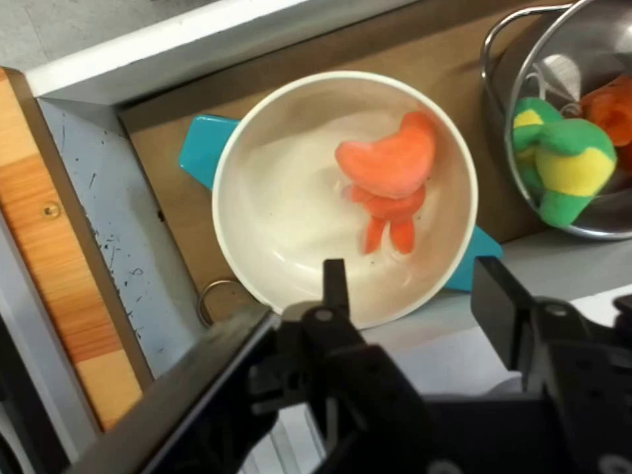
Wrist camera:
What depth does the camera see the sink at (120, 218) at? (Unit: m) Around 0.25 m.
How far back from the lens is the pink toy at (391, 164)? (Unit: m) The depth is 0.23 m.
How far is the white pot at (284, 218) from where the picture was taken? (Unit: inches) Its depth is about 11 in.
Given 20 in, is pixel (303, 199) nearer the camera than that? yep
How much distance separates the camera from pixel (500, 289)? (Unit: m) Looks like 0.14 m.
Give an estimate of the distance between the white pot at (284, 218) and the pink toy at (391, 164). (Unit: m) Just about 0.07 m.
